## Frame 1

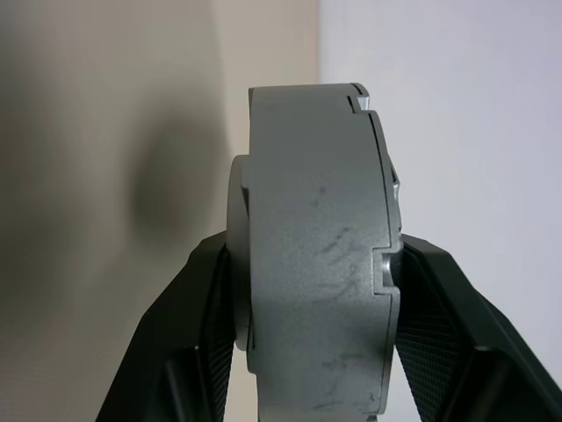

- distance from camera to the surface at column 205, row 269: 7 cm
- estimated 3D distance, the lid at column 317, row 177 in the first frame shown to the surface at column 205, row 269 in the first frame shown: 3 cm
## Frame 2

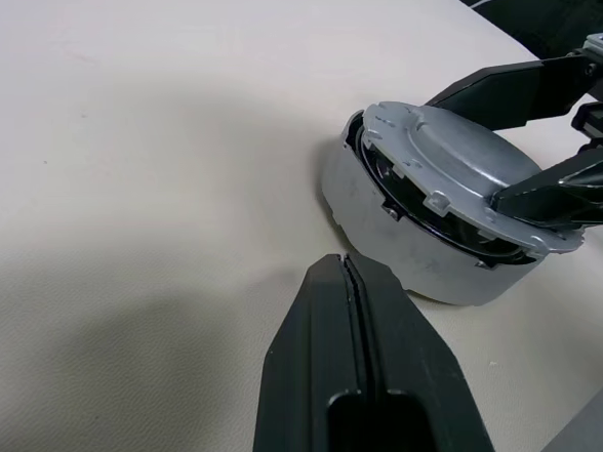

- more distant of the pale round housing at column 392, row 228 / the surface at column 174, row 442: The pale round housing at column 392, row 228
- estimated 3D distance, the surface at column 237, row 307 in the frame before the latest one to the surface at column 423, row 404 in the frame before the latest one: 5 cm
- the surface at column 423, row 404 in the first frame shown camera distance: 7 cm
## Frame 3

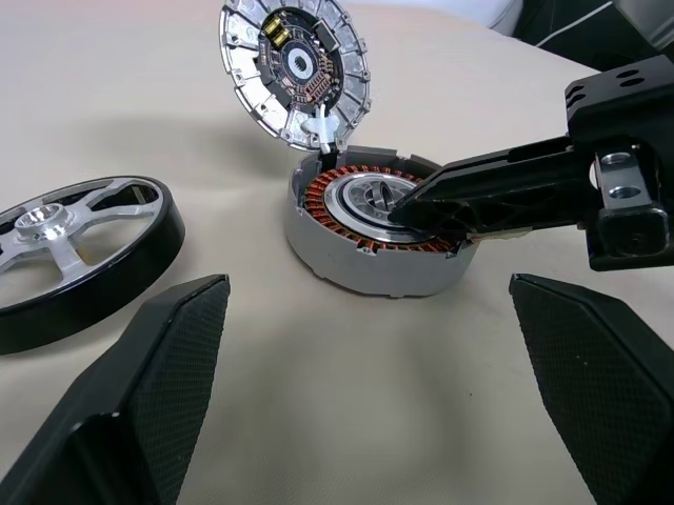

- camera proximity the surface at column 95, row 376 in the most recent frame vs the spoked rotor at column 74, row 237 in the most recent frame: The surface at column 95, row 376 in the most recent frame
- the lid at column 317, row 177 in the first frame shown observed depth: 7 cm
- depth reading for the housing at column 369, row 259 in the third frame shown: 16 cm
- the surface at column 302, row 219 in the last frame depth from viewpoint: 17 cm
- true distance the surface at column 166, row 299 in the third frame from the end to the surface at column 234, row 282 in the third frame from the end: 2 cm
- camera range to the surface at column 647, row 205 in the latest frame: 9 cm
